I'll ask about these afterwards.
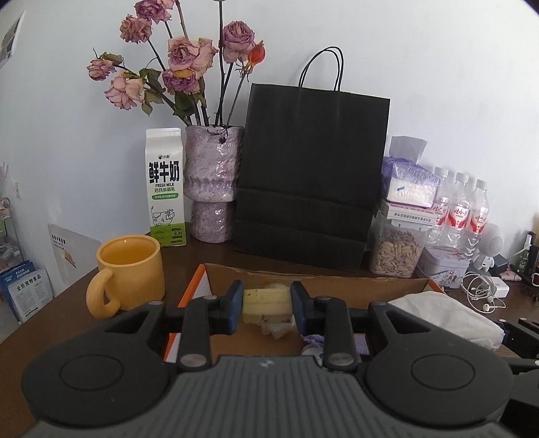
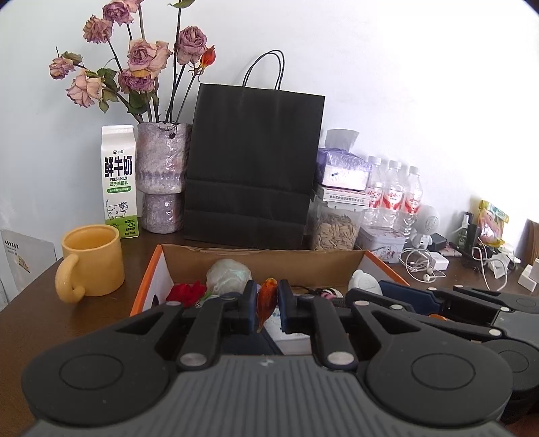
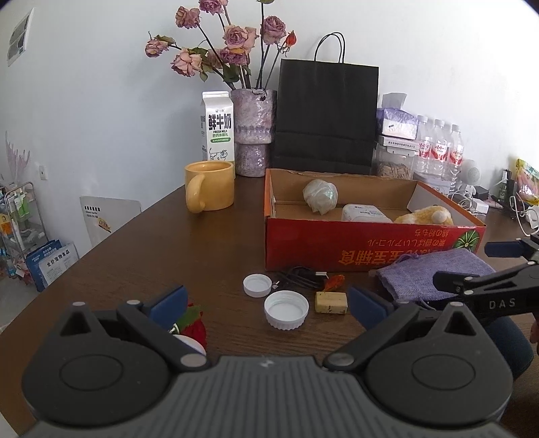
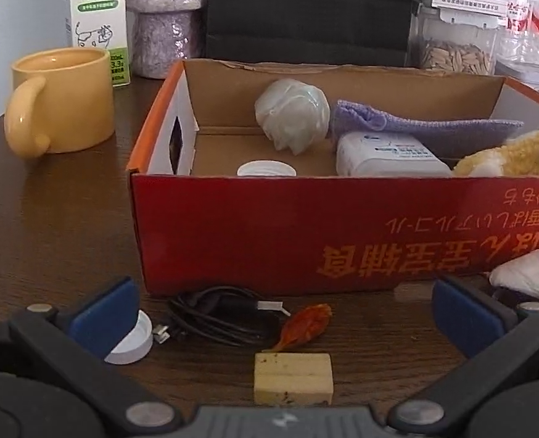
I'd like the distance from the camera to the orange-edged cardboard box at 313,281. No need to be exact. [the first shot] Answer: 31cm
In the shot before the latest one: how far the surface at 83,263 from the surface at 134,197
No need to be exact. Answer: 72cm
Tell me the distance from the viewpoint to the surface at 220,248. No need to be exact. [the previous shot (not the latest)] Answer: 34cm
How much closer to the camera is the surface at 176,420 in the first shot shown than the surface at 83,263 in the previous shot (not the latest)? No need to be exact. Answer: 24cm
